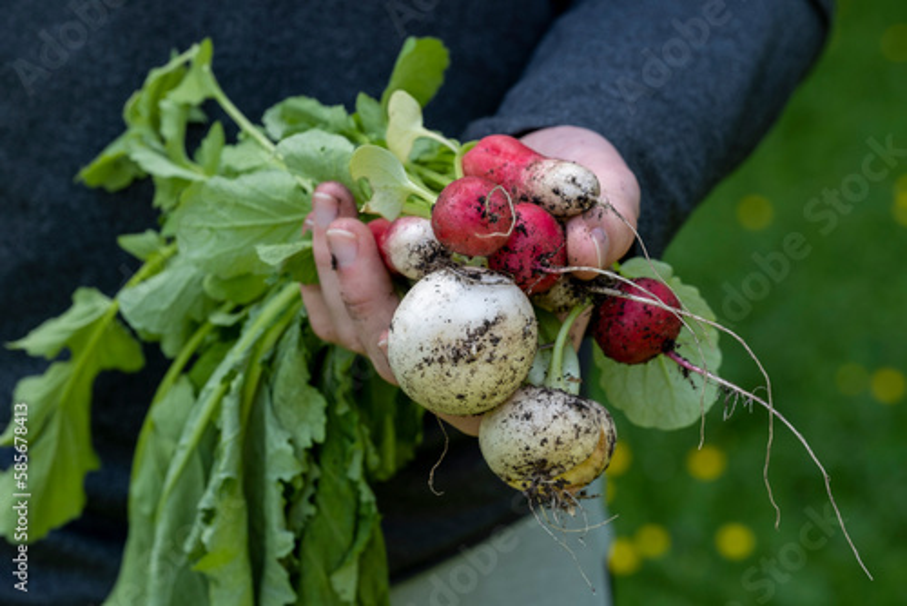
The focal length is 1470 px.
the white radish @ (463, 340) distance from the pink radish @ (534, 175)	70 millimeters
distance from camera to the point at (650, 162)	610 millimeters
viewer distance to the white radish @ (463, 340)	481 millimeters
